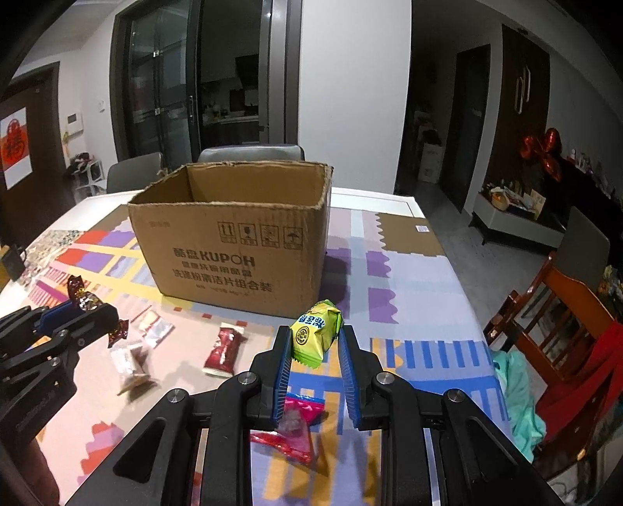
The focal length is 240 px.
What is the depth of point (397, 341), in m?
0.26
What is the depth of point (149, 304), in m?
0.29
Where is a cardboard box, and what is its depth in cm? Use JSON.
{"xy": [230, 234], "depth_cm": 21.2}
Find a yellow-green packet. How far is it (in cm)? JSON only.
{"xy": [314, 331], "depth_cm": 10.4}
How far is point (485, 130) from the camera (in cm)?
164.6
